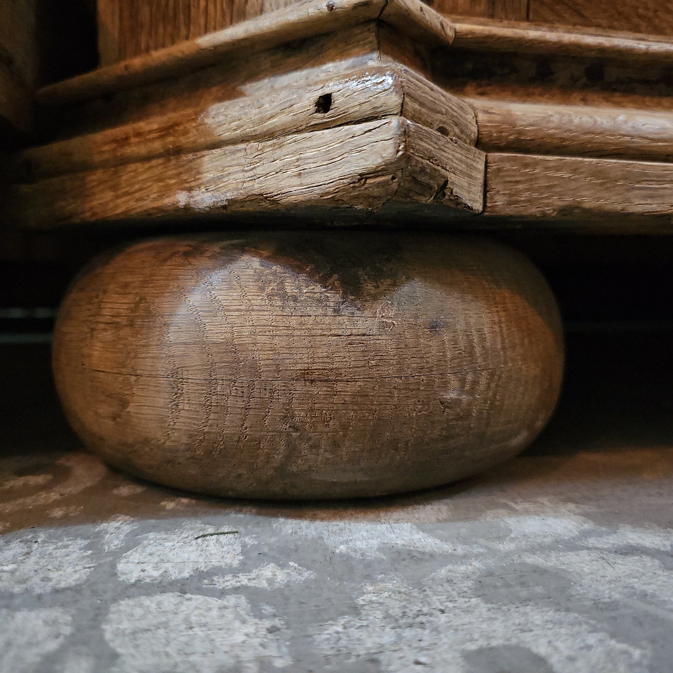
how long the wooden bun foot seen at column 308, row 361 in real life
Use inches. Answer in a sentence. In the real world, the longest dimension of the wooden bun foot seen at column 308, row 361 is about 6.7 inches.
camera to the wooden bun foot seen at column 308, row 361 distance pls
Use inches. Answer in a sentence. The wooden bun foot seen at column 308, row 361 appears at a camera distance of 9.9 inches.
